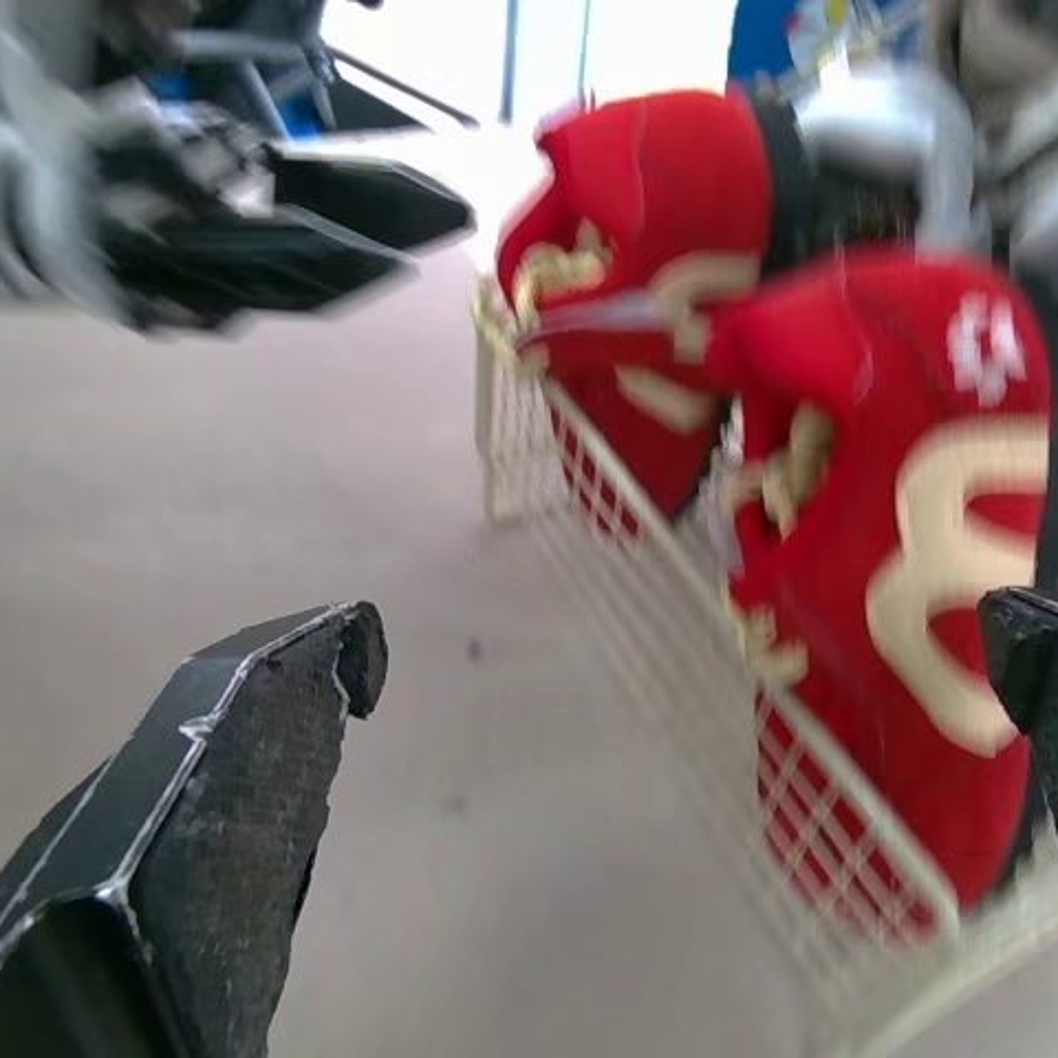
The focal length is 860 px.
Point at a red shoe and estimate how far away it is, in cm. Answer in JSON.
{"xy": [884, 369], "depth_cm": 17.2}
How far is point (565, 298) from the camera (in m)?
0.261
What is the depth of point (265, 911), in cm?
7.4
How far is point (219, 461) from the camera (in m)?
0.402
